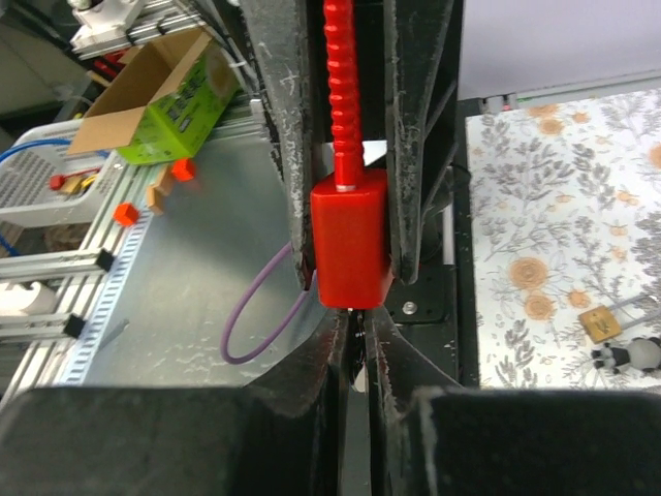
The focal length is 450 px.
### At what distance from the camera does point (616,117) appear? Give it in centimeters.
53 cm.

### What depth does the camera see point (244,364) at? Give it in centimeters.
51 cm.

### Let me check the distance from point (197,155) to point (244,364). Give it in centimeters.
41 cm.

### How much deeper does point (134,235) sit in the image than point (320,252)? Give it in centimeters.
60 cm.

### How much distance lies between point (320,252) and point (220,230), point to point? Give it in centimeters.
56 cm.

